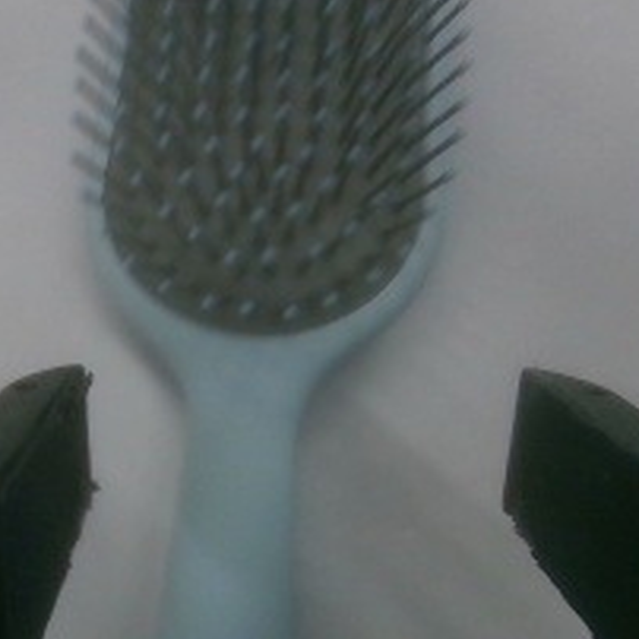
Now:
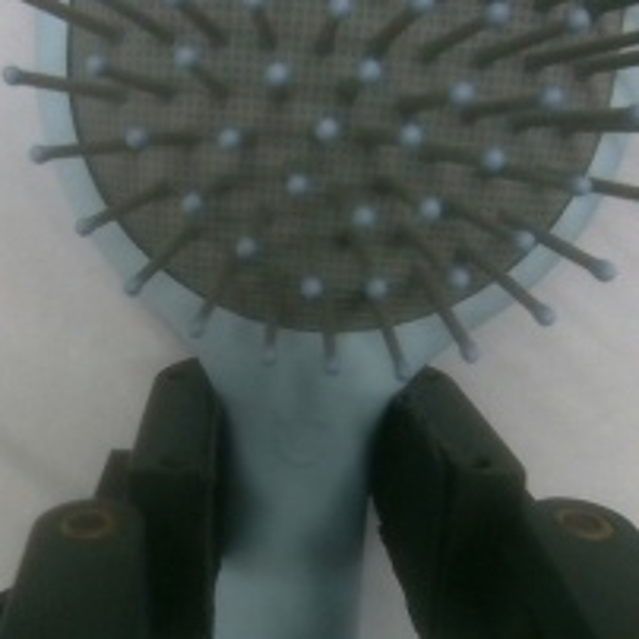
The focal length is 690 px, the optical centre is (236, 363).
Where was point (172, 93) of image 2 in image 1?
[158, 199]
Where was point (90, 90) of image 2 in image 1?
[110, 197]
